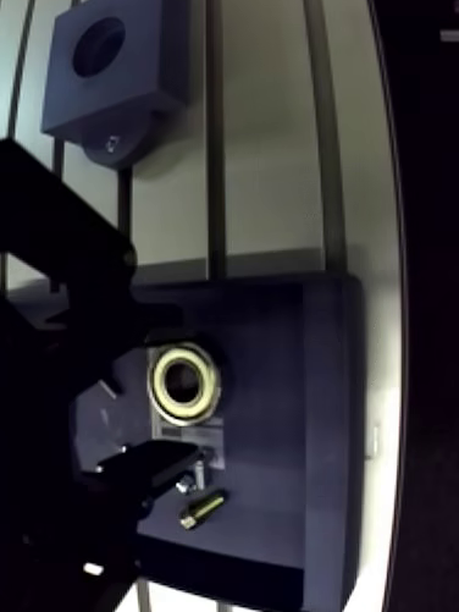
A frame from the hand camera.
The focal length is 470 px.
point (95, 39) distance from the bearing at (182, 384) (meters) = 0.17
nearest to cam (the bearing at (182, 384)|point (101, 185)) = bearing at (182, 384)
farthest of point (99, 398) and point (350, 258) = point (99, 398)
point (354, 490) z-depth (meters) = 0.15
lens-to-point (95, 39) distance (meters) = 0.20
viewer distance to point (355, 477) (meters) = 0.15
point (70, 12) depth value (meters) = 0.21
